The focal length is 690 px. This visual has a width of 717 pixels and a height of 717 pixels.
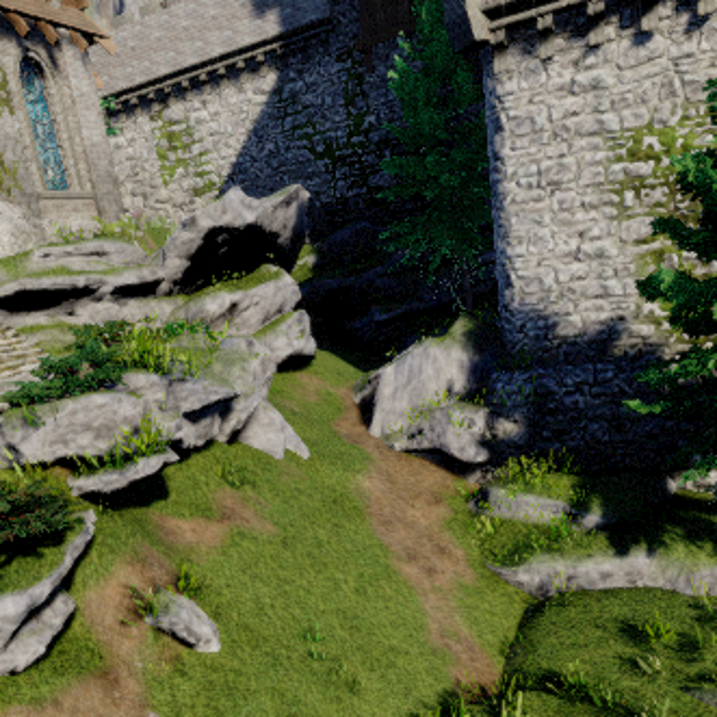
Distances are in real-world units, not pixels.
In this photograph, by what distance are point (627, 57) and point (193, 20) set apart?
22.8m

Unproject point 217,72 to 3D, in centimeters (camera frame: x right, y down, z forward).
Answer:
(-669, -1270, 3397)

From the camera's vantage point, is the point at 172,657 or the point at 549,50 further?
the point at 549,50

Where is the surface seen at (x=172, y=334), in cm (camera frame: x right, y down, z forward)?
(-509, -58, 1865)

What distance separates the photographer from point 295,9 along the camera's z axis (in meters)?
32.2

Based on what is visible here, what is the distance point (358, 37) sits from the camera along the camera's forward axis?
1265 inches

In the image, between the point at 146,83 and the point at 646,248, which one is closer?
the point at 646,248

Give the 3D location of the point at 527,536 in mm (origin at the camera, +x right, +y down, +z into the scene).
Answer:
(3791, 4137, 16017)

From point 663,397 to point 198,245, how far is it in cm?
1385

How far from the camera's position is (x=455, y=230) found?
26572 millimetres

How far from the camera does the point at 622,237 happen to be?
17.9m

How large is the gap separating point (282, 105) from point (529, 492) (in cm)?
2348

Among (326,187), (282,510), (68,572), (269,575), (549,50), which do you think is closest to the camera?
(68,572)

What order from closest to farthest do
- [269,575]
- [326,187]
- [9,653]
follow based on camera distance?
[9,653]
[269,575]
[326,187]

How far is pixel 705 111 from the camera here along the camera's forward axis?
1706cm

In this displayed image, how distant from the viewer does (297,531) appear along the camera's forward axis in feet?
46.0

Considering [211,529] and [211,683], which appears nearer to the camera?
[211,683]

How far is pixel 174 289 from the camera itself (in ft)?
73.7

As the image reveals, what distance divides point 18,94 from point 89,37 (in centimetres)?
445

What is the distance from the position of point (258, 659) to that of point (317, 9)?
2871 centimetres

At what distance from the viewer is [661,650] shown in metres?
12.8

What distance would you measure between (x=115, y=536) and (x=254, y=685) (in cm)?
325

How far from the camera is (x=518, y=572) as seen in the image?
15.3 metres
